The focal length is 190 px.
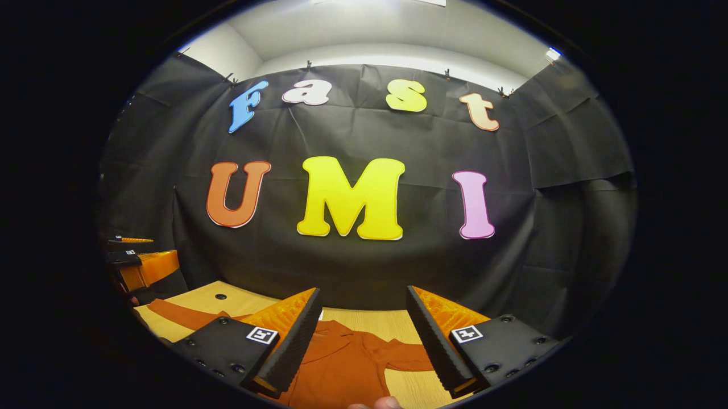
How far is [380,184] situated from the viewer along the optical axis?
60.8 cm

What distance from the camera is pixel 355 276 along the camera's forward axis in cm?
59.2

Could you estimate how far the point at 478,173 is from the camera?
2.121ft

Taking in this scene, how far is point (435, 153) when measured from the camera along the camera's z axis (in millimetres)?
659

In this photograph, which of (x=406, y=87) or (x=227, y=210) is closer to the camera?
(x=227, y=210)

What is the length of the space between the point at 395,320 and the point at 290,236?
0.52 meters

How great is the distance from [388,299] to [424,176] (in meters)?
0.54

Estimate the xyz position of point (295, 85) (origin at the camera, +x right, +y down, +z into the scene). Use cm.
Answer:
(-34.0, -69.2, 64.4)

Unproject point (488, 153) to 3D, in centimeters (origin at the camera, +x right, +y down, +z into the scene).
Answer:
(57.1, -29.4, 66.4)

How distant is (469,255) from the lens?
60.7 centimetres

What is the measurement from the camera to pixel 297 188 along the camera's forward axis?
605 mm

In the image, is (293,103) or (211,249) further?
(293,103)

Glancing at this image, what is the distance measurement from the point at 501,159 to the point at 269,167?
1019 mm

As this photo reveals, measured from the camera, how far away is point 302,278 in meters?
0.59

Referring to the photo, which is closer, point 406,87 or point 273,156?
point 273,156

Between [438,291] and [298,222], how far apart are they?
613 mm

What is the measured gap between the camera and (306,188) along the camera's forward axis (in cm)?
60.5

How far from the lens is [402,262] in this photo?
590 millimetres

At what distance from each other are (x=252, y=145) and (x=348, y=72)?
0.64 meters

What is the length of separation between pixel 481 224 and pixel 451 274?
0.25 meters

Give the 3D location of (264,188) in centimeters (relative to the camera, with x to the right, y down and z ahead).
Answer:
(-37.3, -8.7, 59.8)

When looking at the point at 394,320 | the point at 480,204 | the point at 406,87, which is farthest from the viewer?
the point at 406,87

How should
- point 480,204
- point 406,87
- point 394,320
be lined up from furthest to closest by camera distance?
point 406,87 > point 480,204 > point 394,320
